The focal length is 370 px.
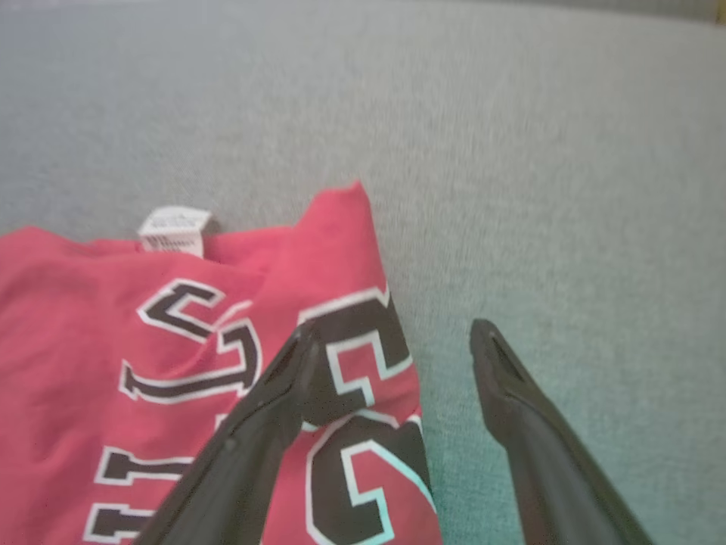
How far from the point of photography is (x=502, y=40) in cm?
24.5

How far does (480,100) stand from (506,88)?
1.8 centimetres

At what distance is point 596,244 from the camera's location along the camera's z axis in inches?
6.46

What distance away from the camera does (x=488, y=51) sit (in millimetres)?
240

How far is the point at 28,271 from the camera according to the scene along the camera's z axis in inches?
5.75

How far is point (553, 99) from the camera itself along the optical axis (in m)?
0.212

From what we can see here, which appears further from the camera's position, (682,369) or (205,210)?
(205,210)

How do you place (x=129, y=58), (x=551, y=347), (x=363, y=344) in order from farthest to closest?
(x=129, y=58)
(x=551, y=347)
(x=363, y=344)

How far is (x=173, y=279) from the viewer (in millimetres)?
147

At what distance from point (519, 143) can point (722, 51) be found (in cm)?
17.0

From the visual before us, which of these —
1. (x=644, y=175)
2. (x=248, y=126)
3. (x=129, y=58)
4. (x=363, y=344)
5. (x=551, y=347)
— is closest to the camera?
(x=363, y=344)

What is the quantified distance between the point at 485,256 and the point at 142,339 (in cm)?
14.1

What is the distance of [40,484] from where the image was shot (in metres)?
0.121

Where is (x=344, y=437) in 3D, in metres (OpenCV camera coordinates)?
(-0.006, 0.052, 0.114)

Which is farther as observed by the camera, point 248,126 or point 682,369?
point 248,126

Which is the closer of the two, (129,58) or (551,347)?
(551,347)

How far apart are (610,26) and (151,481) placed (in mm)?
359

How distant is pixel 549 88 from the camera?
0.711ft

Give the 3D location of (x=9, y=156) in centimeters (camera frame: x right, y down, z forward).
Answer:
(-22.4, -7.4, 24.9)

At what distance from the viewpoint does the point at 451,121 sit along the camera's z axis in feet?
0.688

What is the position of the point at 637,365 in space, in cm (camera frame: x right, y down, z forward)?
(11.0, 3.7, 13.8)

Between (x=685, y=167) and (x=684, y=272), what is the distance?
0.211 ft

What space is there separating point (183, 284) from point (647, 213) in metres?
0.207
